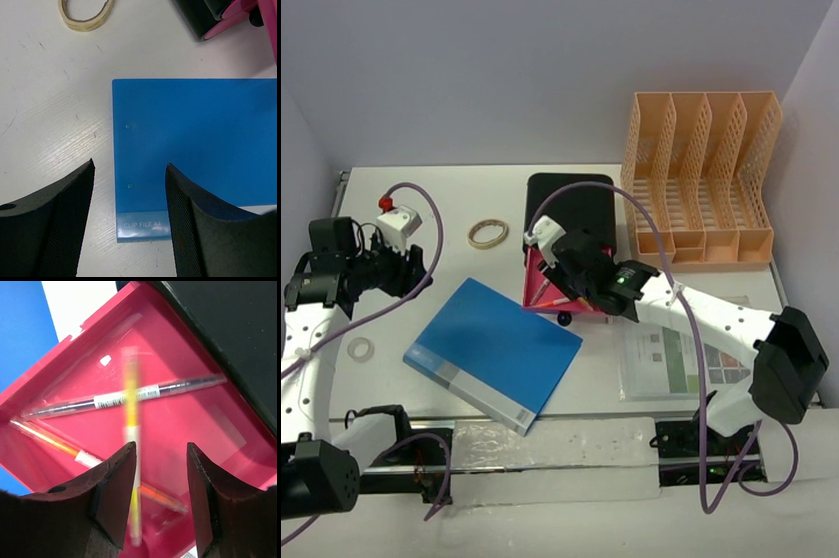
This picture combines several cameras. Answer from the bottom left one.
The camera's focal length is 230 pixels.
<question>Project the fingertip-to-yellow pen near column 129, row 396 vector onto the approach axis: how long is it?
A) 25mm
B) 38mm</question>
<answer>B</answer>
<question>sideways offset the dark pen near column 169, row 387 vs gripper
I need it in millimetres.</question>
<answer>Right: 6mm.</answer>
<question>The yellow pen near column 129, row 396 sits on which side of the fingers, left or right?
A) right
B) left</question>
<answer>B</answer>
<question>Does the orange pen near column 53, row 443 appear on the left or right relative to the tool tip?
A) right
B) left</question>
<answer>B</answer>
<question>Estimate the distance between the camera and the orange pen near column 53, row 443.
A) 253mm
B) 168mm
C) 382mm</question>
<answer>B</answer>
